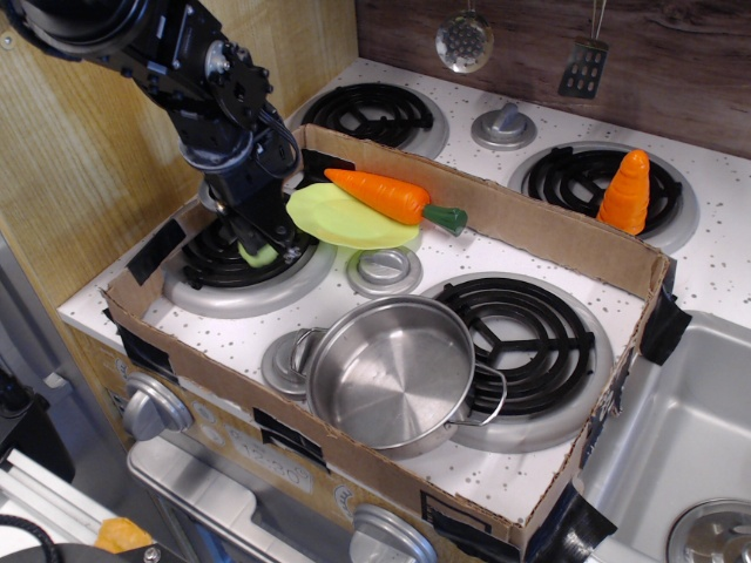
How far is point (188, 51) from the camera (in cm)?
29.3
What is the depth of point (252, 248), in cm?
42.4
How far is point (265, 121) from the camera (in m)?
0.382
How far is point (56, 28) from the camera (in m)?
0.241
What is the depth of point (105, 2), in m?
0.234
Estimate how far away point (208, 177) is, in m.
0.398
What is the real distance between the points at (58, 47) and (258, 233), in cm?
18.3
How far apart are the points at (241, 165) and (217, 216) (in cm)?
8.2
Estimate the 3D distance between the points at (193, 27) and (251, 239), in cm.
14.9
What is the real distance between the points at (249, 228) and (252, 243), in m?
0.009
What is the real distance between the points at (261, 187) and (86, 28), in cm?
17.6
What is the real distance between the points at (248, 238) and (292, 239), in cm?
3.4
